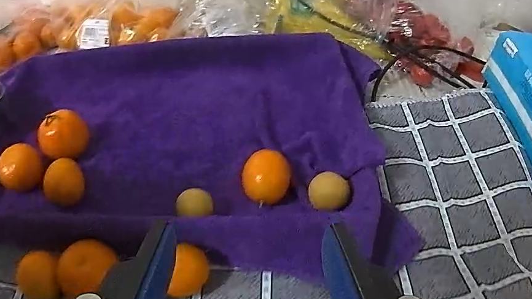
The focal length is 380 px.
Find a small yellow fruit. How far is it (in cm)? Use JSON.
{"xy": [328, 190], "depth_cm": 23.3}
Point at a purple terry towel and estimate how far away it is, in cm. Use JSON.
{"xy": [174, 113], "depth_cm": 33.4}
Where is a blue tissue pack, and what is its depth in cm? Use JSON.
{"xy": [523, 60], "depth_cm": 25.3}
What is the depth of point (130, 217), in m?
0.217
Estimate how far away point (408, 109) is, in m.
0.311
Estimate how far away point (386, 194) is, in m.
0.256
